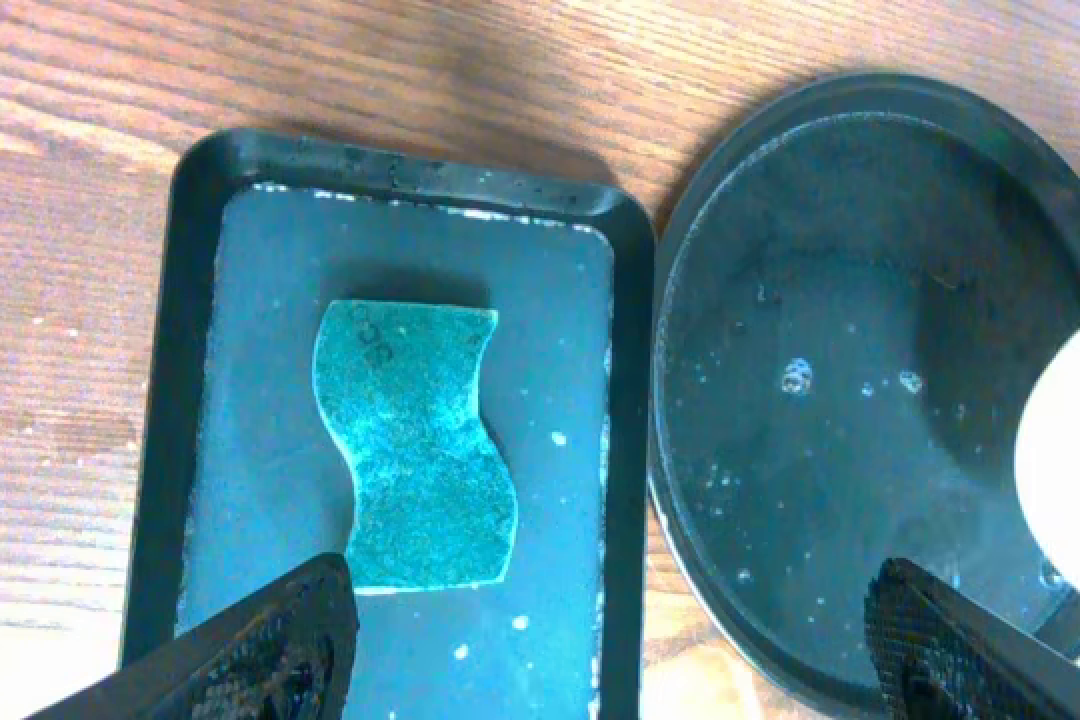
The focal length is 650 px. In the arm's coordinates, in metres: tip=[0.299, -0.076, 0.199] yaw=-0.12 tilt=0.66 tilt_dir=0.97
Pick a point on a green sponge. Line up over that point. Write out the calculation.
Green sponge: at (413, 477)
Where the gripper would land: (456, 492)
Gap right in the picture ≈ -0.018 m
Gap up in the picture ≈ 0.007 m
Picture right, in the arm's axes = (cos(yaw), sin(yaw)) = (cos(-0.12), sin(-0.12)) = (0.993, -0.120)
Picture up, in the arm's axes = (-sin(yaw), cos(yaw)) = (0.120, 0.993)
Move = gap right · picture right + gap up · picture up = -0.018 · (0.993, -0.120) + 0.007 · (0.120, 0.993) = (-0.017, 0.009) m
Goal = tip + move = (0.299, -0.076) + (-0.017, 0.009) = (0.282, -0.067) m
Length of the move = √((-0.017)² + 0.009²) = 0.019 m
Lined up before moving (within 0.02 m)? 0.019 < 0.02, so yes
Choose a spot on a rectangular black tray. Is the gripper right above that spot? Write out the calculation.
Rectangular black tray: at (549, 361)
Where the gripper would land: (456, 492)
Gap right in the picture ≈ 0.043 m
Gap up in the picture ≈ 0.060 m
Picture right, in the arm's axes = (cos(yaw), sin(yaw)) = (cos(-0.12), sin(-0.12)) = (0.993, -0.120)
Picture up, in the arm's axes = (-sin(yaw), cos(yaw)) = (0.120, 0.993)
Move = gap right · picture right + gap up · picture up = 0.043 · (0.993, -0.120) + 0.060 · (0.120, 0.993) = (0.050, 0.054) m
Goal = tip + move = (0.299, -0.076) + (0.050, 0.054) = (0.349, -0.022) m
Length of the move = √(0.050² + 0.054²) = 0.074 m
Lined up (within 0.02 m)? 0.074 ≥ 0.02, so no
